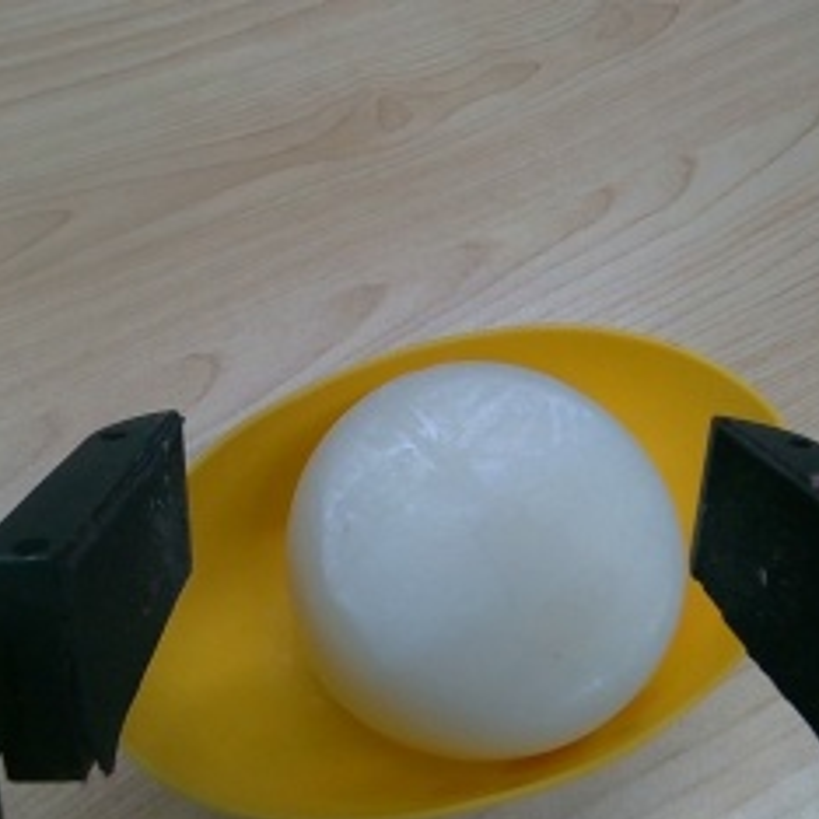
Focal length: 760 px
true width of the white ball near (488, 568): 6 centimetres
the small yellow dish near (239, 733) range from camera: 12 centimetres
